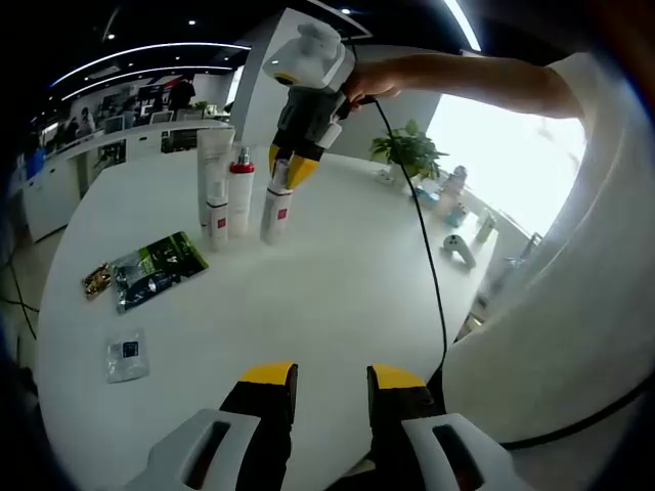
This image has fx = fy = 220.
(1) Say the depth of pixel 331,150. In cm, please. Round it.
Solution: It's roughly 289 centimeters from the lens.
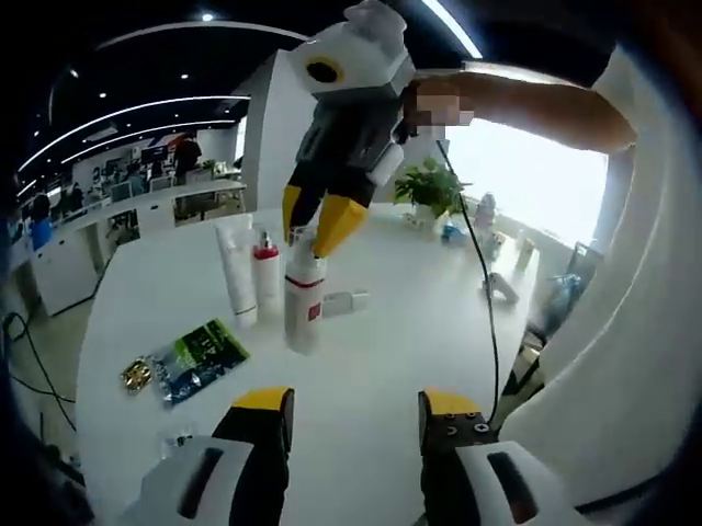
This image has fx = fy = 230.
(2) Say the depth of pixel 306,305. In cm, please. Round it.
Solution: It's roughly 19 centimeters from the lens.
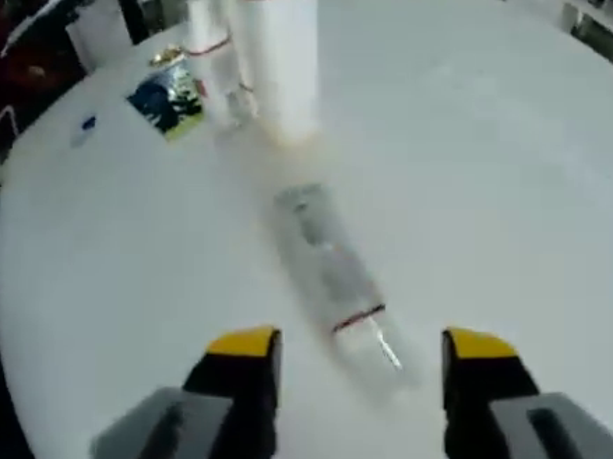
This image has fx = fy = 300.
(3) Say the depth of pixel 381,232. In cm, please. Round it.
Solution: It's roughly 17 centimeters from the lens.
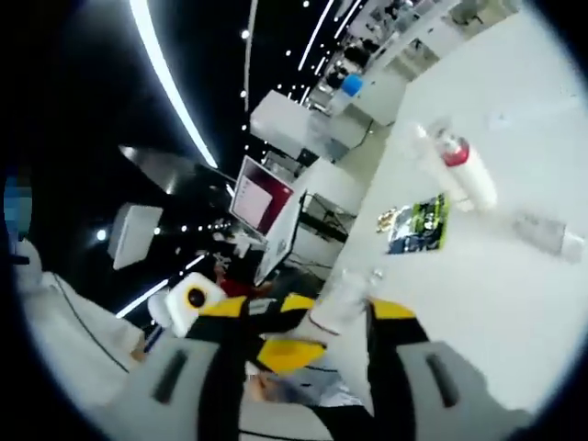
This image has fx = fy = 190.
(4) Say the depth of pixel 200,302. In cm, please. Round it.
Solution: It's roughly 17 centimeters from the lens.
